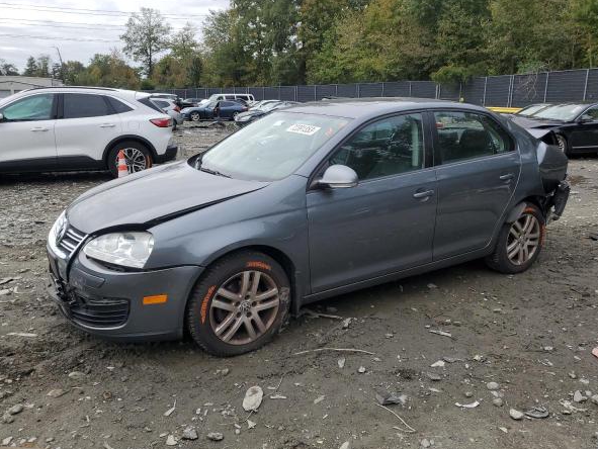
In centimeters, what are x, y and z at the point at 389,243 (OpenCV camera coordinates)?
(68, 14, 409)

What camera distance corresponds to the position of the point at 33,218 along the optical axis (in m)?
7.21

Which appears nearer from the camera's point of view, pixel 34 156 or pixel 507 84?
pixel 34 156

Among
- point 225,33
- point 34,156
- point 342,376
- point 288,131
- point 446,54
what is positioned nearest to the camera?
point 342,376

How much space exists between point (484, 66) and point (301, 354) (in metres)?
37.1

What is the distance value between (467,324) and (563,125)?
10613 mm

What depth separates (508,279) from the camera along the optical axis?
500 cm

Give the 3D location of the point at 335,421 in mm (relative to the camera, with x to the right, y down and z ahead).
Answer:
(197, 1061, 2955)

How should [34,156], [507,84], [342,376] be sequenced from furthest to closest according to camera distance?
[507,84]
[34,156]
[342,376]

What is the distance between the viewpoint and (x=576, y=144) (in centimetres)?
1314

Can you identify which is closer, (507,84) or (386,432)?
(386,432)

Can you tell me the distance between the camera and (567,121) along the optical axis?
13061mm

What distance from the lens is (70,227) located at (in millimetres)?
3650

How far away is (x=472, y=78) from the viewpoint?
34.2 m

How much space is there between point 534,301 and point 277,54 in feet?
205

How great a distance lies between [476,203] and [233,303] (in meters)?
2.30

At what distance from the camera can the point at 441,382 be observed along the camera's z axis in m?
3.34

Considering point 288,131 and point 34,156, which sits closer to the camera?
point 288,131

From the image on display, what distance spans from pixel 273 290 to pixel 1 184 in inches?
306

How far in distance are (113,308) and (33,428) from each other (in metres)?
0.74

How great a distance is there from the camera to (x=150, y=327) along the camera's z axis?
330 centimetres

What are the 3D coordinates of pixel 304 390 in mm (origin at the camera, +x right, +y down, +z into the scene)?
(30, 982, 3236)

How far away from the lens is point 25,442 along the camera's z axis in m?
2.79
